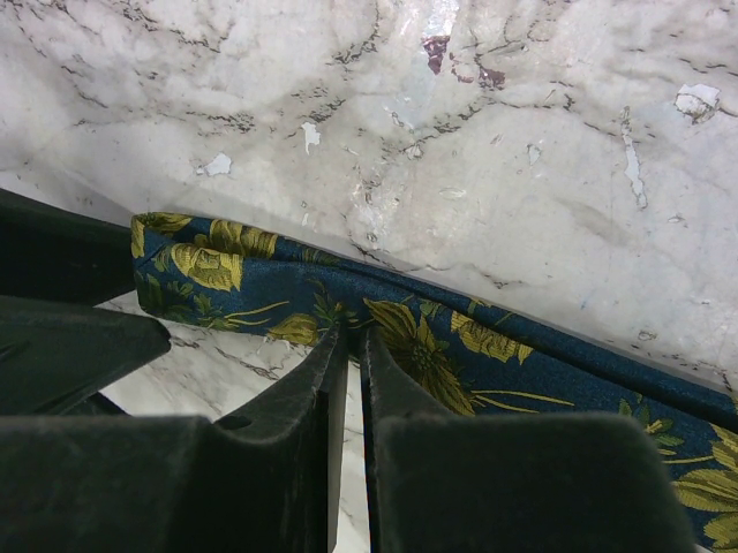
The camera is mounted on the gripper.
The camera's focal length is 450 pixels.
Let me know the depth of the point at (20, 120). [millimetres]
210 millimetres

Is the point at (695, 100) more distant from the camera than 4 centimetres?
yes

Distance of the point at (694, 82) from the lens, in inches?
3.8 inches

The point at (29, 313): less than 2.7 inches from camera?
no

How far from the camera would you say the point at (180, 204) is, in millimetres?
178 millimetres

